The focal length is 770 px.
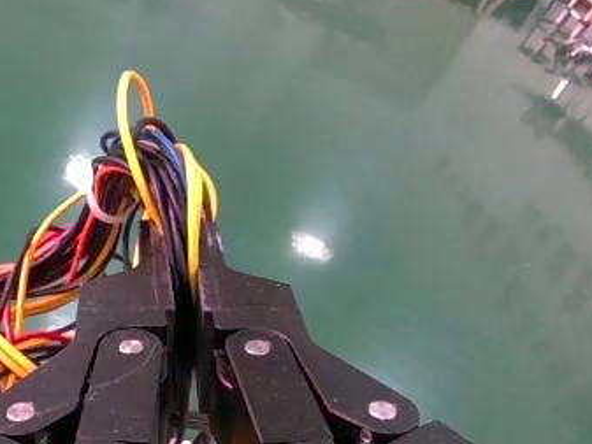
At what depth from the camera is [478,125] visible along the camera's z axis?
4006mm

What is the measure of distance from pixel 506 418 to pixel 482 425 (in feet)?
0.344

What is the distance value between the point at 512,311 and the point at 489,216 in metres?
0.598

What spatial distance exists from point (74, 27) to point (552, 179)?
2335mm

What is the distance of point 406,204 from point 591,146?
204.4 cm

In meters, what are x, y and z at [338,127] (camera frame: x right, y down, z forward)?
(0.152, -0.382, 3.217)

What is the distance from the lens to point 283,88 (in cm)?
326.1

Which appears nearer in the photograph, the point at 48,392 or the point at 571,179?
the point at 48,392

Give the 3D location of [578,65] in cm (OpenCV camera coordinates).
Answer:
(186.4, -106.0, 575.2)

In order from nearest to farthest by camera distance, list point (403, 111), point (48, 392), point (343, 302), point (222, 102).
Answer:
point (48, 392)
point (343, 302)
point (222, 102)
point (403, 111)

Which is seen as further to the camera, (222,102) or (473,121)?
(473,121)

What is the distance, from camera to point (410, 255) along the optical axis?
2687mm

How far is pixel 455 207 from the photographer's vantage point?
10.357 ft

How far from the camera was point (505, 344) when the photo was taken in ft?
8.381

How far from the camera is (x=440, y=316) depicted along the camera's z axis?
2479mm

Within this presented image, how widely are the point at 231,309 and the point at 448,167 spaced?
337.4cm

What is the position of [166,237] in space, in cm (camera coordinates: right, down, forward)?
(-2.6, 0.3, 14.9)

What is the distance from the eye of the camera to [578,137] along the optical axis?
181.66 inches

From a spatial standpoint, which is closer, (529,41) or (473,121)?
(473,121)

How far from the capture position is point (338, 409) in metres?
0.106

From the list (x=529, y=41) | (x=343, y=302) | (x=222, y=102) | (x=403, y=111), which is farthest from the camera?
(x=529, y=41)

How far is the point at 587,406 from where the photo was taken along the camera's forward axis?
2521mm

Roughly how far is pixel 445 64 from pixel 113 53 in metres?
2.257
